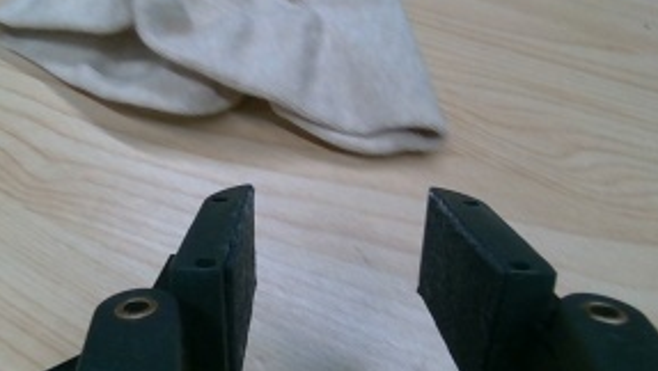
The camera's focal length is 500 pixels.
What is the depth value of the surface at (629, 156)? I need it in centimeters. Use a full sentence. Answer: The surface at (629, 156) sits 18.8 centimeters from the camera.
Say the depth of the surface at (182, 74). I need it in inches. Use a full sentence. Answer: The camera sees the surface at (182, 74) at a depth of 6.4 inches.
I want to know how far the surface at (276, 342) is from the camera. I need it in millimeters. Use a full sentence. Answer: From the viewpoint of this photo, the surface at (276, 342) is 130 millimeters away.
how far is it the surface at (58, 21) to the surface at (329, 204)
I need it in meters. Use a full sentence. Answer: Taking depth into account, the surface at (58, 21) and the surface at (329, 204) are 0.114 meters apart.
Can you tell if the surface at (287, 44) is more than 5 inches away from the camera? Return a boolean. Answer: true
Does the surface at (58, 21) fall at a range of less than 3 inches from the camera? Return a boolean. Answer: false
